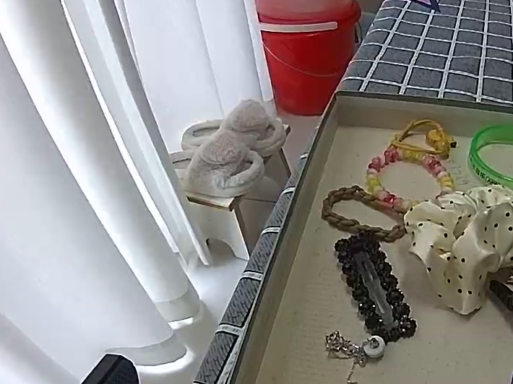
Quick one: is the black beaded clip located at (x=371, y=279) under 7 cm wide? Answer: Yes.
